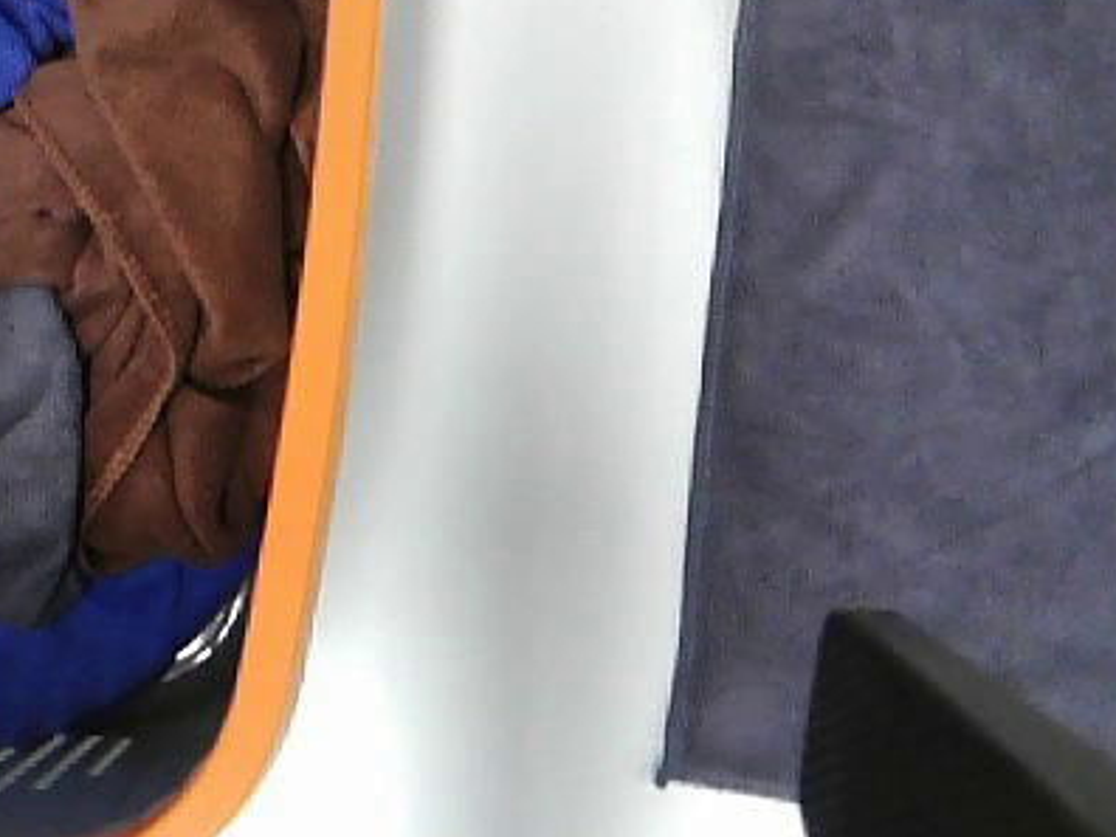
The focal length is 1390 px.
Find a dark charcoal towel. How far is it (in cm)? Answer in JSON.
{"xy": [990, 395], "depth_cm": 44.1}
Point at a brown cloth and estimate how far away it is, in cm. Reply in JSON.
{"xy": [139, 184], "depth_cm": 36.8}
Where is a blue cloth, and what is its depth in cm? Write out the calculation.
Pixel: (15, 686)
Edge pixels: (89, 591), (117, 700)
Span in the image = √((117 - 89)² + (700 - 591)²) = 113 px
Actual span ≈ 3.0 cm
Distance from the camera = focal length · actual span / span in the image = 1390 · 3.0 / 113 = 36.9 cm
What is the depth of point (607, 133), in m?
0.453
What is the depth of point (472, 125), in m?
0.453
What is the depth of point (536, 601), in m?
0.431
